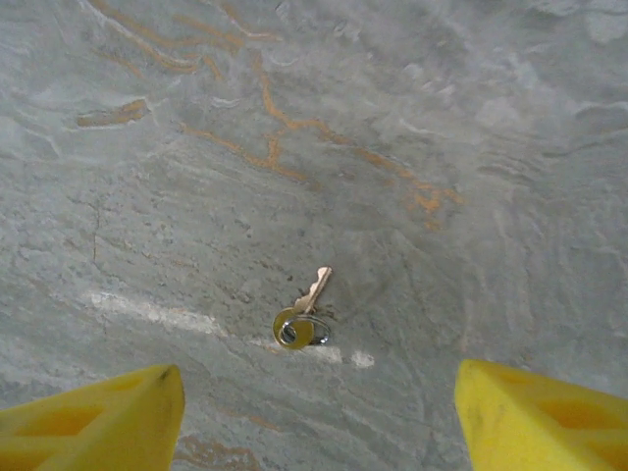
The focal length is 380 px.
In gripper-forward terms, how far away is the small brass key from the tips (cm)? Just the number.
3.2

